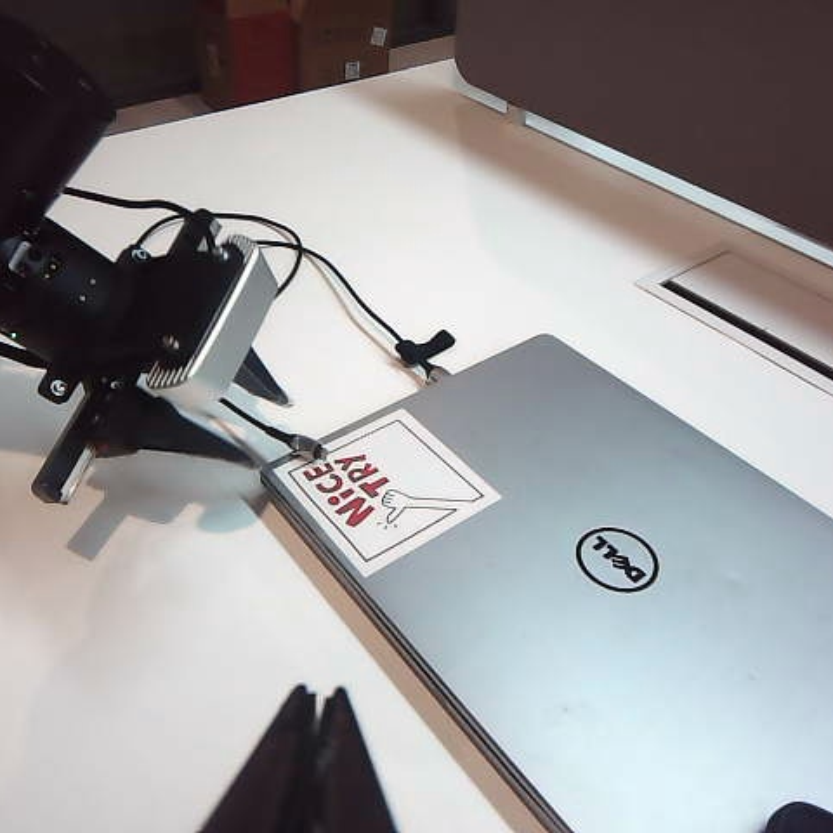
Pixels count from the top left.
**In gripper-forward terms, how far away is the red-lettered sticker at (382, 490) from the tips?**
0.28 meters

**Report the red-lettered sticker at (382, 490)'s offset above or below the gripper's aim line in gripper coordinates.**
down: 0.18 meters

